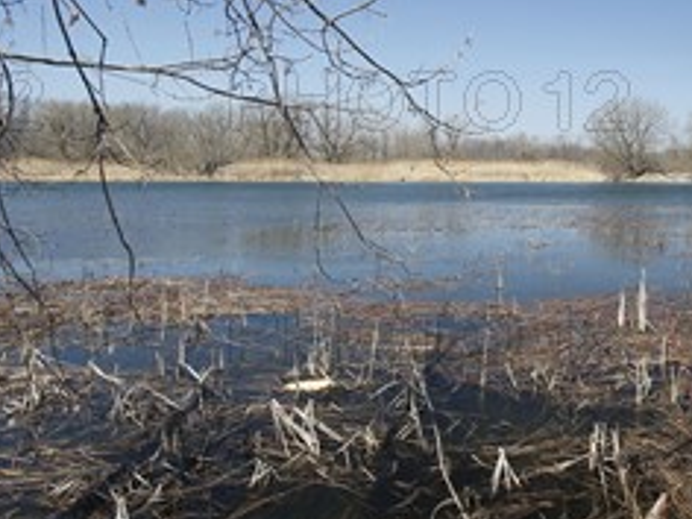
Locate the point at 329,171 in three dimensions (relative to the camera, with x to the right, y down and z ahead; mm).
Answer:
(-41, -318, 2955)

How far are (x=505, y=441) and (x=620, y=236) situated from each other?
2163cm

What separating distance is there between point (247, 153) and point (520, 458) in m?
4.54

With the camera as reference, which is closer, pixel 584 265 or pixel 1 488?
pixel 1 488

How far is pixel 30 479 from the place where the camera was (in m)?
7.17

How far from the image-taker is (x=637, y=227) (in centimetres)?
3079

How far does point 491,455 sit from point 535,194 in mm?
57751

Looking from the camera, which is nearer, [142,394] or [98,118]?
[98,118]

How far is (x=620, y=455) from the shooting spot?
20.1ft

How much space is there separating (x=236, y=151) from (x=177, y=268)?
17653mm

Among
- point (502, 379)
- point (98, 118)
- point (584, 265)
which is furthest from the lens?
point (584, 265)

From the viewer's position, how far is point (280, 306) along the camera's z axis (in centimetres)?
1493

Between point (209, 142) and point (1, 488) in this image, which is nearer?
point (209, 142)

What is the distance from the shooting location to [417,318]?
13648mm

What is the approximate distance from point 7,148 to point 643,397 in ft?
22.8

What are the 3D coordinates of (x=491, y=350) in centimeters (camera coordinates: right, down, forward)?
(202, 124, 1101)

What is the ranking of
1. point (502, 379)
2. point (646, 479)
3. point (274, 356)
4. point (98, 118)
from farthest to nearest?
point (274, 356)
point (502, 379)
point (646, 479)
point (98, 118)

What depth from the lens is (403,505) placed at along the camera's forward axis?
6.12 m

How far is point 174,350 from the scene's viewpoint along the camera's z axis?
11663mm

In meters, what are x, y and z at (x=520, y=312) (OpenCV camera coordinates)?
(3.01, 0.91, 13.61)

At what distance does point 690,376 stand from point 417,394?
3192 millimetres

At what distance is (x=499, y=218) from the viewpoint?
3695cm

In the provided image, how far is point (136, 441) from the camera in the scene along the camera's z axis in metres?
7.95
